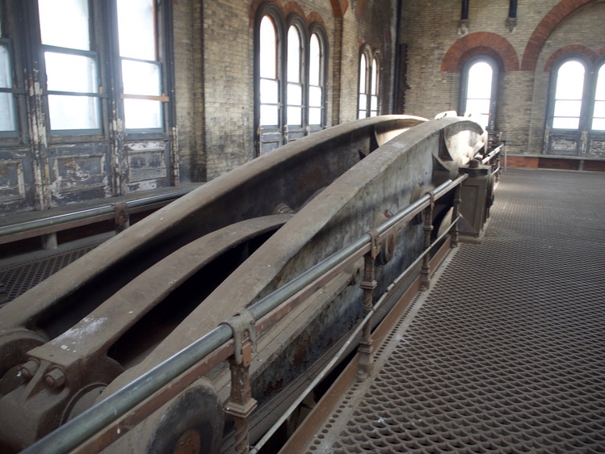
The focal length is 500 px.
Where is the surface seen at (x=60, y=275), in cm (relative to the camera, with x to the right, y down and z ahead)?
(-121, 25, 251)

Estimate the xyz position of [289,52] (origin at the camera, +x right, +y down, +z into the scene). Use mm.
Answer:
(-285, -3863, 11047)

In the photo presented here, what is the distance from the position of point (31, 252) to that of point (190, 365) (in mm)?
4162

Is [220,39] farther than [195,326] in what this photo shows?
Yes

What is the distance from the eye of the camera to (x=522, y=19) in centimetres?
1564

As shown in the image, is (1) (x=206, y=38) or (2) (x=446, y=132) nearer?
(2) (x=446, y=132)

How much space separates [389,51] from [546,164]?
251 inches

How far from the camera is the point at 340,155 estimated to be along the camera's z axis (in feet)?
14.3

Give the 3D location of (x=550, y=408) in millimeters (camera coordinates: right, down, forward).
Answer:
(1101, 805, 2221)

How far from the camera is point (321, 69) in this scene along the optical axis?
12625 millimetres

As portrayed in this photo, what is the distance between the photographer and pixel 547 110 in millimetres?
15852

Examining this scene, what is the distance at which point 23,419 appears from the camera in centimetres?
183

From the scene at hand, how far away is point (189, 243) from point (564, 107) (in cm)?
1610

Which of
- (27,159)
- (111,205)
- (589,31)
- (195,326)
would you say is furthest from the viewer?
(589,31)

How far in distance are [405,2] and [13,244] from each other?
16105 mm

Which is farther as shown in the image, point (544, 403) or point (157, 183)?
point (157, 183)

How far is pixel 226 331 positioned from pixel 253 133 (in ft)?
28.2

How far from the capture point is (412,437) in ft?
6.63

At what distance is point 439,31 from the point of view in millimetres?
16922

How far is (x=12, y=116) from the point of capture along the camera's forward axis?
5535 millimetres

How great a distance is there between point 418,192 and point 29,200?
14.6 ft

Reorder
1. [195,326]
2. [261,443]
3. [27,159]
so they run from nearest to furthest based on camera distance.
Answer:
1. [261,443]
2. [195,326]
3. [27,159]

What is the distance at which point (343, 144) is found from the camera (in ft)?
14.4
